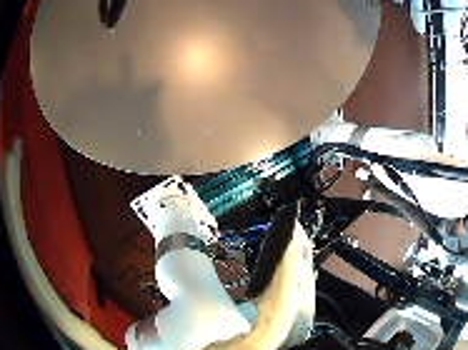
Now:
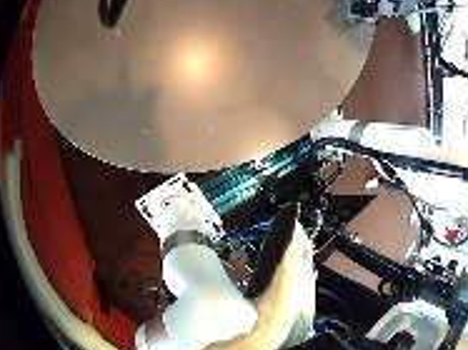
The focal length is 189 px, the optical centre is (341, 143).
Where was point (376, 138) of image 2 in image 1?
[377, 143]
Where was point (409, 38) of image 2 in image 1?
[413, 38]
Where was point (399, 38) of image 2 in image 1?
[402, 38]
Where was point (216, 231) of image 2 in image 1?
[211, 233]
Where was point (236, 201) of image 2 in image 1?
[232, 203]
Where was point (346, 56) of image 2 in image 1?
[350, 55]
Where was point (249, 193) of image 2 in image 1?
[245, 195]
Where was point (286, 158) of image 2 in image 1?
[284, 161]
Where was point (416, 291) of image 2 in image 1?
[412, 296]
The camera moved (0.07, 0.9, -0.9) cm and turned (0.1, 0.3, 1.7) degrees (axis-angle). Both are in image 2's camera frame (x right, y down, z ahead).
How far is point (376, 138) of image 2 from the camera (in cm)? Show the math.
Match in image 1: (377, 143)
Lens distortion: small
Without the rotation = (377, 143) rotated by (-0.1, -0.3, -1.7) degrees = (376, 142)
Disparity in y = 142 − 138 = 4 px, too small to triangulate
Estimated depth ≈ 42.6 cm
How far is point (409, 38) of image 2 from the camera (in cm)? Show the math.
Match in image 1: (413, 38)
Lens distortion: too large to triangulate
Estimated depth ≈ 228.0 cm
